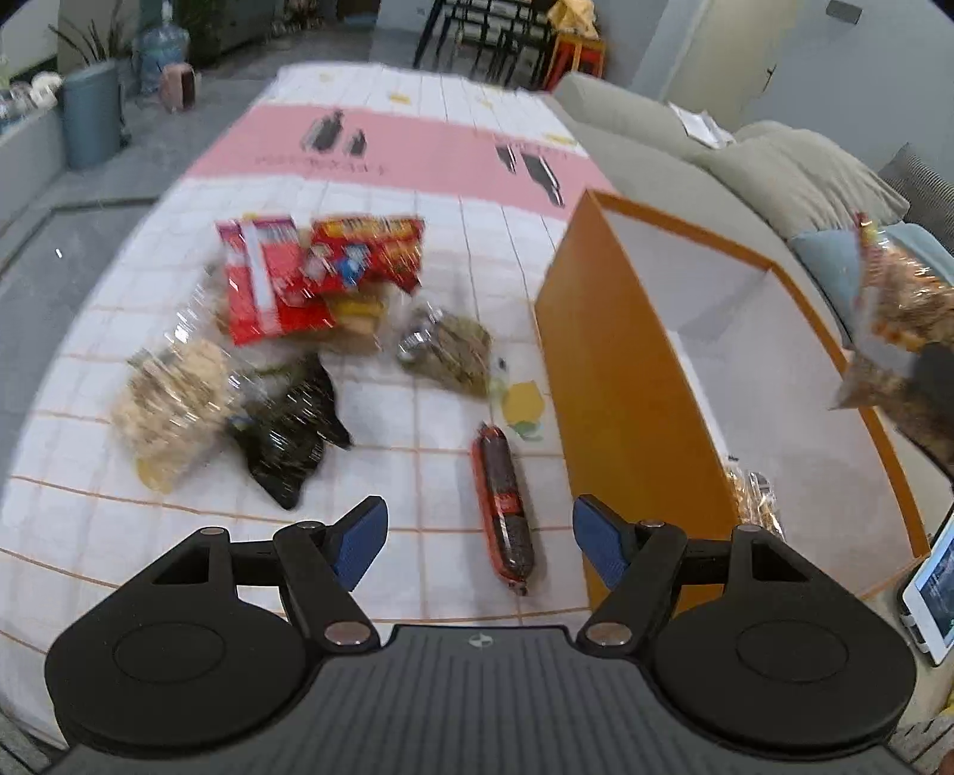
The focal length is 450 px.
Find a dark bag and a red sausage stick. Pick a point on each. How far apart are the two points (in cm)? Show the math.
Dark bag: pixel (293, 429), depth ≈ 21.8 cm
Red sausage stick: pixel (504, 507), depth ≈ 23.0 cm
Offset across the image ≈ 11.8 cm
Depth offset = 23.0 - 21.8 = 1.2 cm
Total distance = √(offset across the image² + depth offset²) = √(11.8² + 1.2²) = 11.9 cm
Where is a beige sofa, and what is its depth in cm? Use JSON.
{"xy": [746, 155], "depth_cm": 85.5}
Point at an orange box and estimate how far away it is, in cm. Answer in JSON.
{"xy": [626, 381], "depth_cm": 22.3}
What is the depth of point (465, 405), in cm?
28.6
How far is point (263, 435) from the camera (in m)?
0.212
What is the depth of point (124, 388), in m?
0.201
